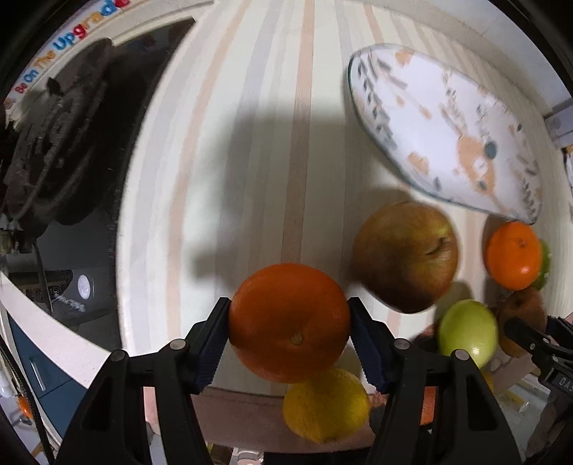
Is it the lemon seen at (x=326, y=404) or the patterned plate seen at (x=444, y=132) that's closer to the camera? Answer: The lemon is closer to the camera.
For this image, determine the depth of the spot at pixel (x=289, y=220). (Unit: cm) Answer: 14.6 centimeters, roughly.
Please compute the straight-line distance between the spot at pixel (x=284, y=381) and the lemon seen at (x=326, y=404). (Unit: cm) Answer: Straight line: 3.3 centimeters.
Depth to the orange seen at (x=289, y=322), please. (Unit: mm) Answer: Around 88 millimeters.
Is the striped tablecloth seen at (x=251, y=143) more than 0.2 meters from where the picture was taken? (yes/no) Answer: no
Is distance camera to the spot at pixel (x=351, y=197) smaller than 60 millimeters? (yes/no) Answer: no
